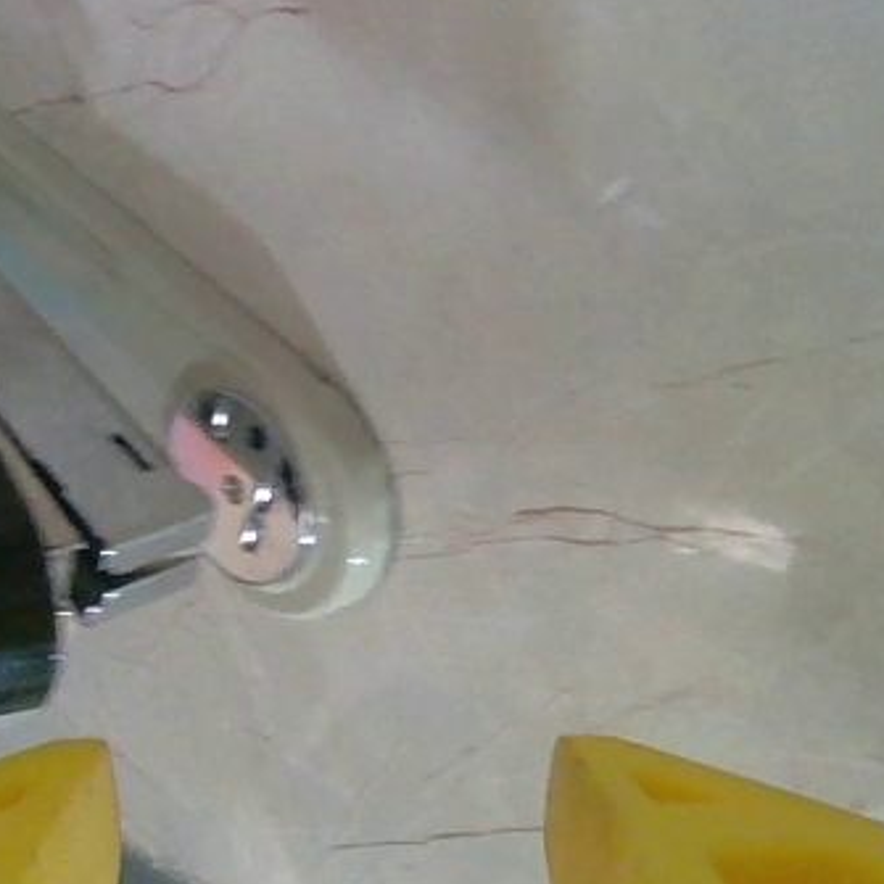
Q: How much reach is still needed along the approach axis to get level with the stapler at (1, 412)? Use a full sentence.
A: Projected onto the approach axis, the distance from the fingertips to the stapler at (1, 412) comes to 0.044 metres.
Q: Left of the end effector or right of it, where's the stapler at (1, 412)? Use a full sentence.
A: Relative to my fingers, the stapler at (1, 412) is on my left.
